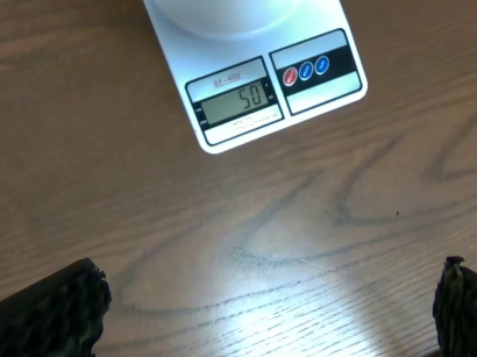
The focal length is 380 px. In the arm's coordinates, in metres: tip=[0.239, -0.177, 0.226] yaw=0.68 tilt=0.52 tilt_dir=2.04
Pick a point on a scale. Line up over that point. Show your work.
Scale: pixel (257, 47)
Going straight down, the gripper lands at: (241, 207)
Gap right in the picture ≈ 0.010 m
Gap up in the picture ≈ 0.131 m
Picture right, in the arm's axes = (cos(yaw), sin(yaw)) = (cos(0.68), sin(0.68)) = (0.778, 0.629)
Picture up, in the arm's axes = (-sin(yaw), cos(yaw)) = (-0.629, 0.778)
Move = gap right · picture right + gap up · picture up = 0.010 · (0.778, 0.629) + 0.131 · (-0.629, 0.778) = (-0.075, 0.108) m
Target = tip + move = (0.239, -0.177) + (-0.075, 0.108) = (0.164, -0.069) m
Length of the move = √((-0.075)² + 0.108²) = 0.131 m
Lined up before the move (within 0.02 m)? 0.131 ≥ 0.02, so no
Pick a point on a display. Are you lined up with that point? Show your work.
Display: pixel (242, 100)
Going straight down, the gripper lands at: (241, 207)
Gap right in the picture ≈ -0.002 m
Gap up in the picture ≈ 0.089 m
Picture right, in the arm's axes = (cos(yaw), sin(yaw)) = (cos(0.68), sin(0.68)) = (0.778, 0.629)
Picture up, in the arm's axes = (-sin(yaw), cos(yaw)) = (-0.629, 0.778)
Move = gap right · picture right + gap up · picture up = -0.002 · (0.778, 0.629) + 0.089 · (-0.629, 0.778) = (-0.058, 0.068) m
Target = tip + move = (0.239, -0.177) + (-0.058, 0.068) = (0.181, -0.109) m
Length of the move = √((-0.058)² + 0.068²) = 0.089 m
Lined up (within 0.02 m)? 0.089 ≥ 0.02, so no
